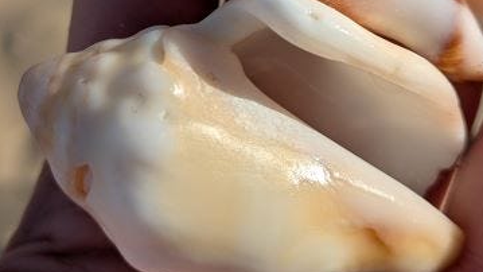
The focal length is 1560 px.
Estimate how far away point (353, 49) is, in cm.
22.8
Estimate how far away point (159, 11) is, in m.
0.262
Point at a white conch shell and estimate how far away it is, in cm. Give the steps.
Position in the image: (254, 144)
Opposite edges: (24, 116), (444, 168)
Apparent size = sqrt((444 - 24)**2 + (168 - 116)**2) = 423 px
Physical size ~ 6.2 cm
Depth = focal length * physical size / apparent size = 1560 * 6.2 / 423 = 22.9 cm
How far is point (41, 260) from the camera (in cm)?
24.3
